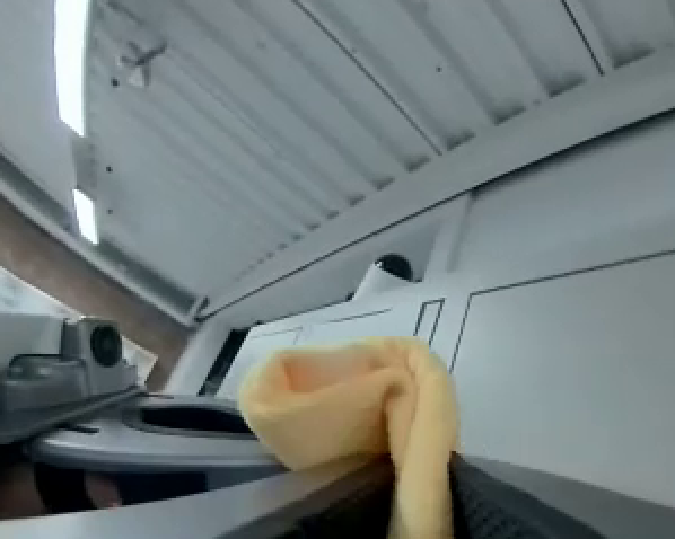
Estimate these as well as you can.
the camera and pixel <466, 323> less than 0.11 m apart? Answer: no
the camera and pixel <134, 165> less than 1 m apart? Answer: no
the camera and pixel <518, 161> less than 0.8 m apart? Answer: no
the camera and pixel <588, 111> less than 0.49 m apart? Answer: no
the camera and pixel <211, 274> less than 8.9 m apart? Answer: yes
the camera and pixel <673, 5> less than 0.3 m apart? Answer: no
